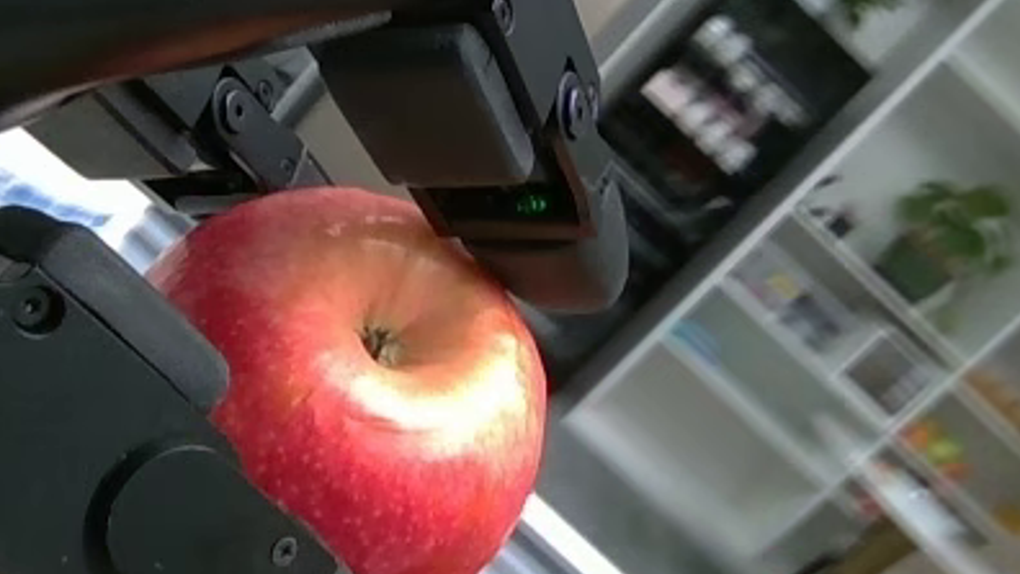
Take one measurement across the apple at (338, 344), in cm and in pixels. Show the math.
True span ≈ 6.3 cm
Edge pixels: (219, 217), (511, 530)
Span in pixels = √((511 − 219)² + (530 − 217)²) = 428 px
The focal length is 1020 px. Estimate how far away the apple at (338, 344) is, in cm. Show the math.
Distance from the camera = focal length × true span / span in pixels = 1020 × 6.3 / 428 = 15.0 cm
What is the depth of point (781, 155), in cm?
353.8
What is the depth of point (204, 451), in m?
0.098
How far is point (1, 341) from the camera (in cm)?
8.6
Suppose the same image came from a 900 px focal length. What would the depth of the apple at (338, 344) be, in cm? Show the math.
Distance from the camera = focal length × true span / span in pixels = 900 × 6.3 / 428 = 13.2 cm
